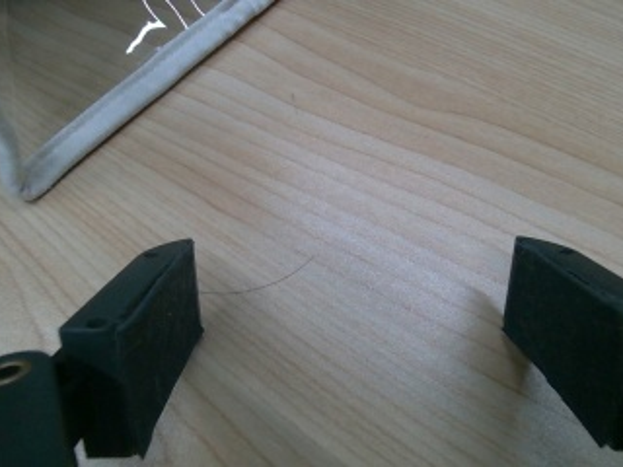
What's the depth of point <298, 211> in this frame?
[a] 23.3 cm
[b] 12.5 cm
[b] 12.5 cm
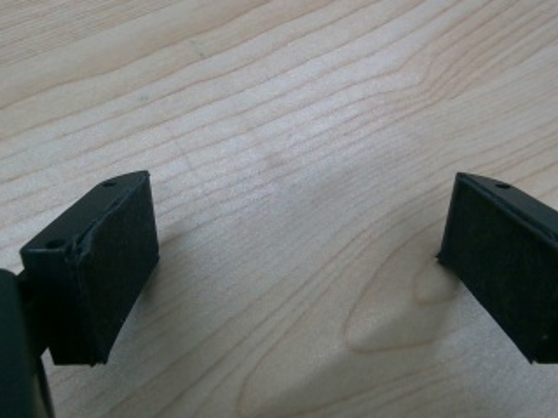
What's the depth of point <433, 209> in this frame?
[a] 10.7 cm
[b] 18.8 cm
[a] 10.7 cm
